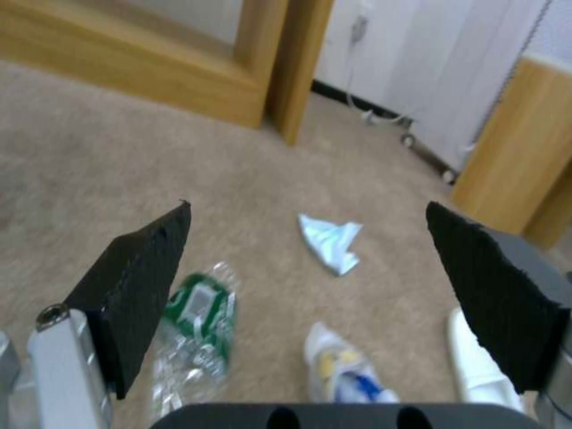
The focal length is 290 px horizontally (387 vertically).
Which sits closer to the camera, the surface at (435, 151) or the bottle @ (196, 333), in this frame?
Answer:
The bottle @ (196, 333).
how far away is the bottle @ (196, 333) from the surface at (242, 161)
I need it in centimeters.
Answer:
42.6 centimeters.
Where along the depth axis is the surface at (314, 159), counting from the camera in centimeters?
Answer:
84.8 centimeters.
please estimate depth for the surface at (242, 161)
I need it in centimeters.
Answer:
66.5 centimeters.
If I'm looking through this camera, how far away is the surface at (109, 95) in centimeters?
Answer:
64.3 centimeters.
Is the surface at (254, 67) or is the surface at (374, 64) the farther one from the camera?
Answer:
The surface at (374, 64).
What depth would a depth sensor at the camera report for the surface at (272, 105) in centimeters?
Answer:
95.3 centimeters.
What is the direct line distance between the surface at (254, 67) and the surface at (272, 105) in centimeters?
Answer:
13.4 centimeters.
